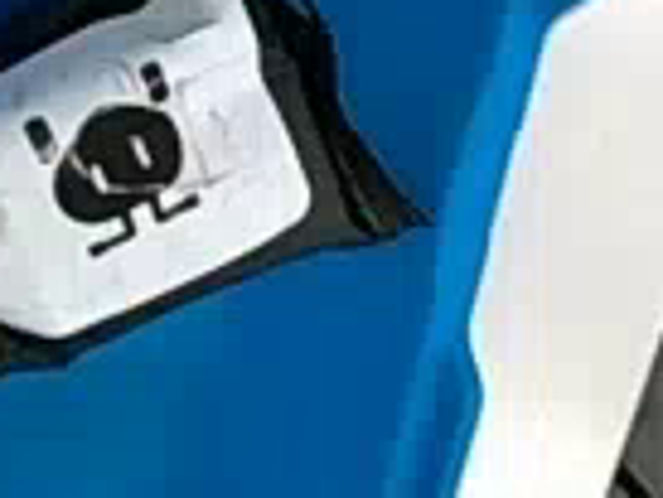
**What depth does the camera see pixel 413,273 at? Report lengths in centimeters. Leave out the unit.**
22.8

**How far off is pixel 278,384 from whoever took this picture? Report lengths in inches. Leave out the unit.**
10.5

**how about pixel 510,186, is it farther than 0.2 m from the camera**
yep

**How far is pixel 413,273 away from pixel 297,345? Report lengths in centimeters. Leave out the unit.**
4.5

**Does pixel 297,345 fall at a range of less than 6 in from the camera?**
nope

